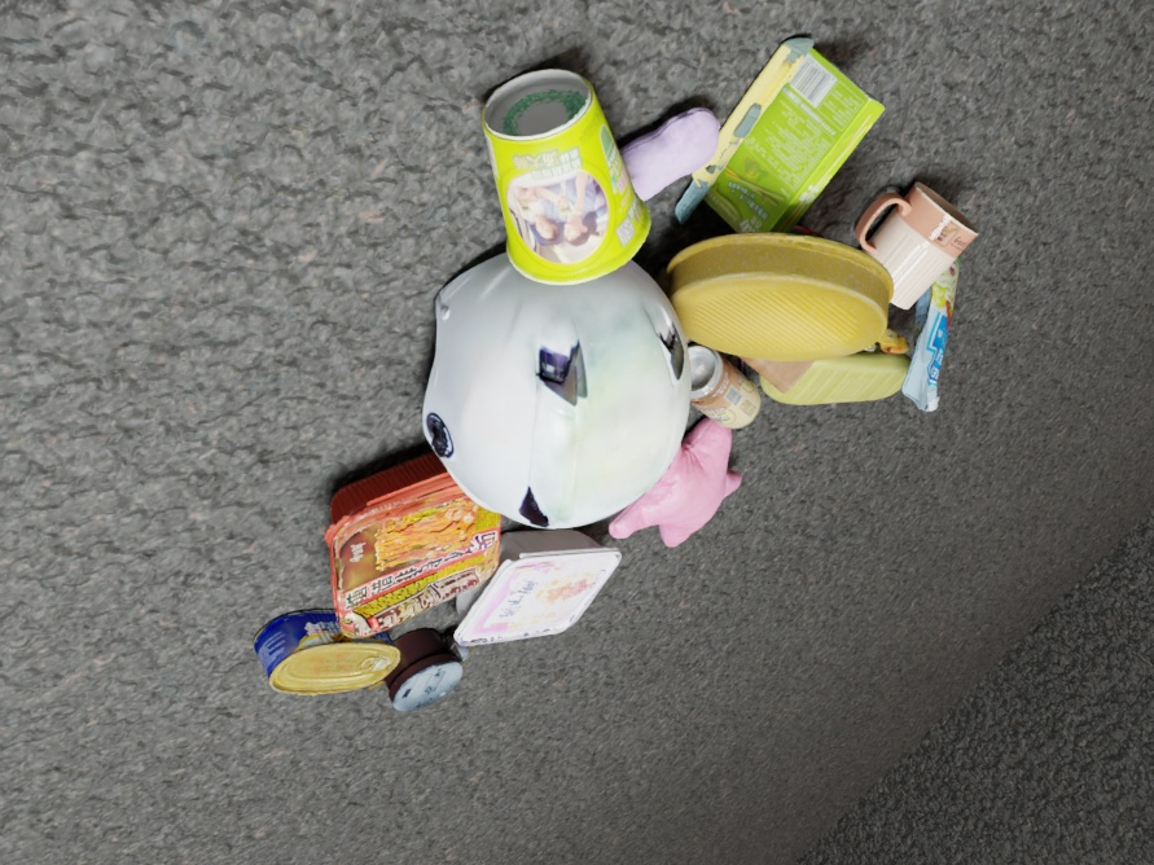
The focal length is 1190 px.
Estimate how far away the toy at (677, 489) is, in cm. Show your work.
Edges: (719, 423), (619, 539)
Actual size ≈ 17.0 cm
Size in pixels = sqrt((719 - 619)^2 + (539 - 423)^2) = 153 px
Depth = focal length * actual size / size in pixels = 1190 * 17.0 / 153 = 132.2 cm
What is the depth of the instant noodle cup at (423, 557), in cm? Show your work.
Edges: (332, 600), (500, 517)
Actual size ≈ 17.0 cm
Size in pixels = sqrt((500 - 332)^2 + (600 - 517)^2) = 187 px
Depth = focal length * actual size / size in pixels = 1190 * 17.0 / 187 = 108.2 cm
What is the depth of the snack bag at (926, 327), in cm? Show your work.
Edges: (951, 264), (929, 412)
Actual size ≈ 16.4 cm
Size in pixels = sqrt((951 - 929)^2 + (412 - 264)^2) = 150 px
Depth = focal length * actual size / size in pixels = 1190 * 16.4 / 150 = 130.1 cm
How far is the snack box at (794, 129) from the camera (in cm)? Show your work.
Edges: (848, 77), (732, 228)
Actual size ≈ 15.9 cm
Size in pixels = sqrt((848 - 732)^2 + (228 - 77)^2) = 190 px
Depth = focal length * actual size / size in pixels = 1190 * 15.9 / 190 = 99.6 cm
